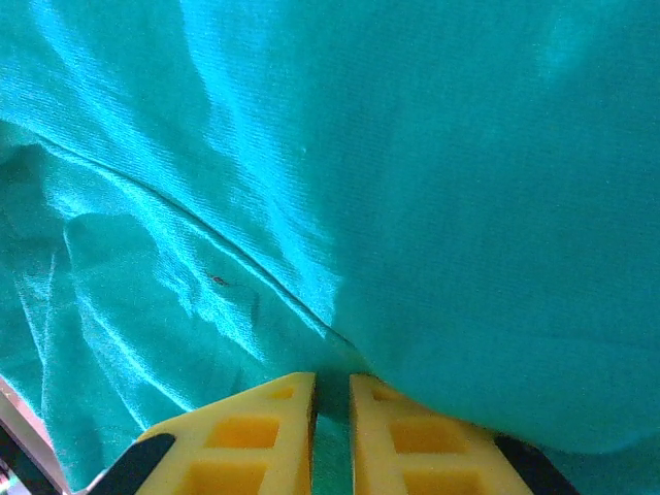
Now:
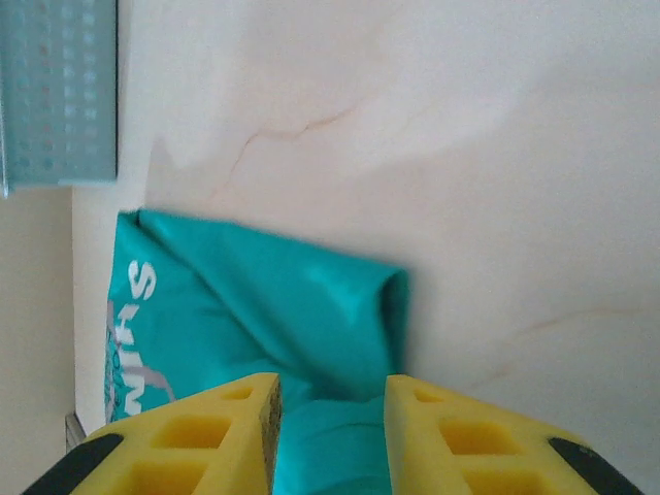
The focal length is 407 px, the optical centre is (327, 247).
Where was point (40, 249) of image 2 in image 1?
out of view
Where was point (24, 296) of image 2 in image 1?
out of view
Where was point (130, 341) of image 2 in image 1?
out of view
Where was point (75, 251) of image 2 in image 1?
out of view
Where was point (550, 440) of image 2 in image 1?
on the gripper
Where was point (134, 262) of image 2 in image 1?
out of view
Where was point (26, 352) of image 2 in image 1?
out of view
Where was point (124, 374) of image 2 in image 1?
out of view
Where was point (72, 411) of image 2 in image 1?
out of view
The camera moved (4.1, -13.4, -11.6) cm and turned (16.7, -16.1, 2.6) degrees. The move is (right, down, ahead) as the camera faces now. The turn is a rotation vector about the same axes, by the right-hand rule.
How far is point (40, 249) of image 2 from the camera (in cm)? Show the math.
Same point in image 1: out of view, so can't triangulate
Estimated depth ≈ 55.8 cm
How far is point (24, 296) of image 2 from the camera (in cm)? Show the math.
Same point in image 1: out of view, so can't triangulate
Estimated depth ≈ 55.7 cm
